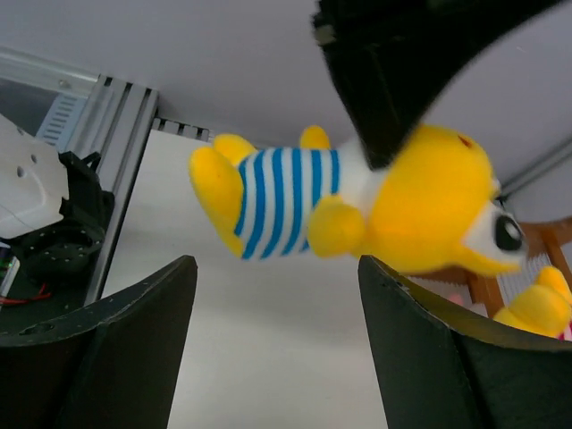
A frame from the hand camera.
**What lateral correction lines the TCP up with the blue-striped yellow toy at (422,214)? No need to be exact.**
Probably 8 cm to the right.

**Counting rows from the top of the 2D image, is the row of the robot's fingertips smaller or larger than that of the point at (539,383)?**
The row number is smaller for the robot's fingertips.

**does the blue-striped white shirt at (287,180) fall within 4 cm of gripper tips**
no

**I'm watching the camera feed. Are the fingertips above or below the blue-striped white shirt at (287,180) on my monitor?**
In the frame, the fingertips are below the blue-striped white shirt at (287,180).

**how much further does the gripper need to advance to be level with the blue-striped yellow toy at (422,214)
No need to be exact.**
Close to 4 cm.

